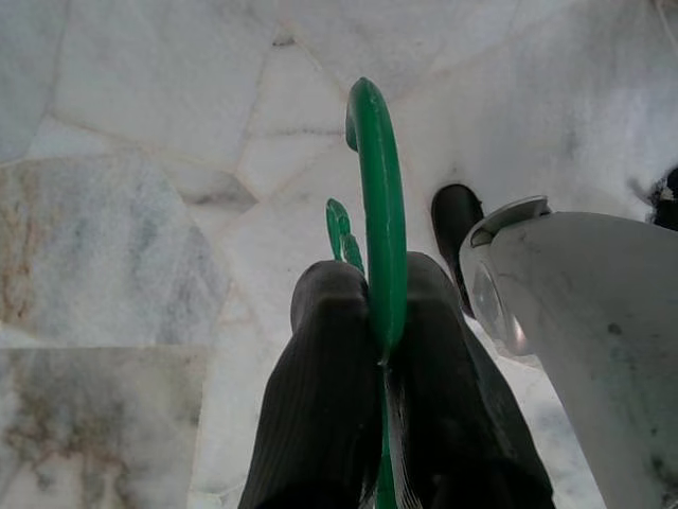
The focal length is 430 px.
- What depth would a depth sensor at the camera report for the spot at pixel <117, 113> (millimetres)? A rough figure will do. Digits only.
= 658
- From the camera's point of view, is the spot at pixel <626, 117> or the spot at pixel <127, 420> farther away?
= spot at pixel <127, 420>
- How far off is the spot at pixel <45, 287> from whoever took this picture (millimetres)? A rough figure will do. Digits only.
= 722
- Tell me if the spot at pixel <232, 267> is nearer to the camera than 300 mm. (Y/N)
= N
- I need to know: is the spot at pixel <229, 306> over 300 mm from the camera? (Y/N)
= Y
